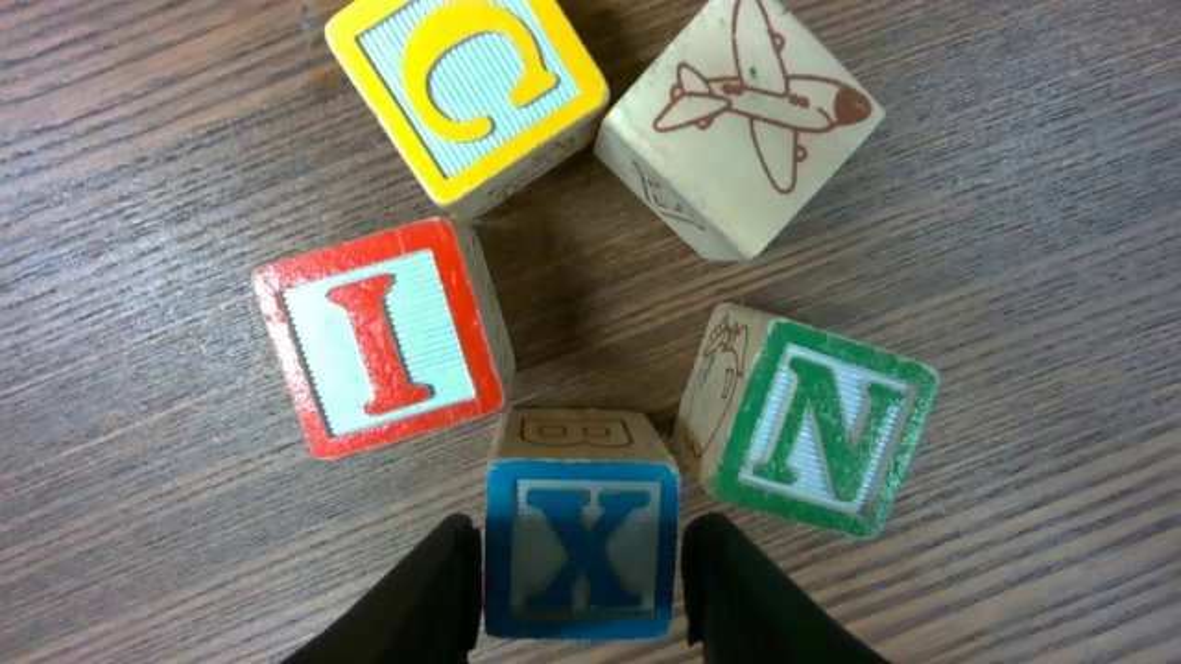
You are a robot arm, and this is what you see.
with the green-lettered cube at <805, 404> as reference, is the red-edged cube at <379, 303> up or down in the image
up
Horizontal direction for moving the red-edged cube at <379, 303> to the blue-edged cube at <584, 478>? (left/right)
right
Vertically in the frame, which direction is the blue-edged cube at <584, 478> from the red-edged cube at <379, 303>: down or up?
down
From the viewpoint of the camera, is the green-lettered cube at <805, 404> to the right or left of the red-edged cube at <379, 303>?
right
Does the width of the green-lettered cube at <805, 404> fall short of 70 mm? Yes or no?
yes
